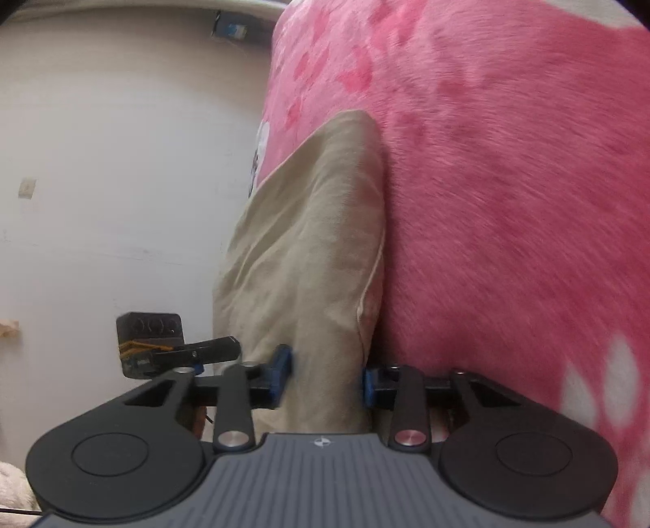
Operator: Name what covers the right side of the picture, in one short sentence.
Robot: It is a fuzzy pink blanket with white patches.
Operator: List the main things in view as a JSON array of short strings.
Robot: ["gripper", "beige cloth item", "pink fuzzy blanket", "pale wall", "black device with round lenses"]
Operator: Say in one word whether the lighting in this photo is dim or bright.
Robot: Dim
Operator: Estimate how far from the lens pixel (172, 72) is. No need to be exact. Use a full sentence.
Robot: In this image, the depth of pixel (172, 72) is roughly 1.06 m.
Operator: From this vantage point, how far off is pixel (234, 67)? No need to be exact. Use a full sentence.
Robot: Looking through the camera, pixel (234, 67) is about 1.20 m away.
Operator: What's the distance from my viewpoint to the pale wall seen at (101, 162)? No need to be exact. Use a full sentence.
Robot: The estimated depth of the pale wall seen at (101, 162) from the camera is 0.93 m.
